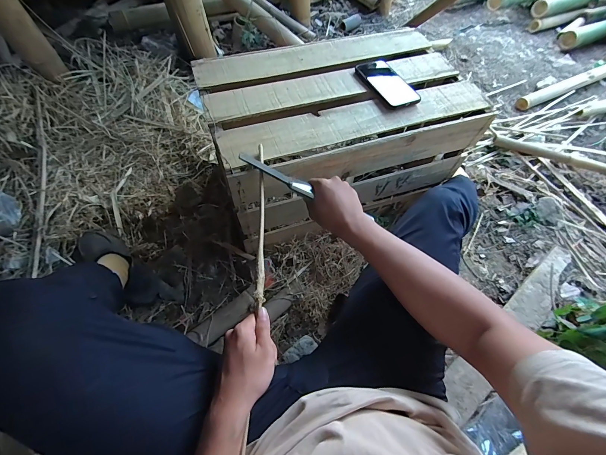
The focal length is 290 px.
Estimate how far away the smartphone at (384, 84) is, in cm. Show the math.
Edge pixels: (365, 63), (409, 105)
Physical size parallel to the image plane: about 13.3 cm
Size in the image = sqrt((409 - 365)^2 + (105 - 63)^2) = 61 px
Distance from the camera = focal length * physical size / size in the image = 290 * 13.3 / 61 = 63.2 cm
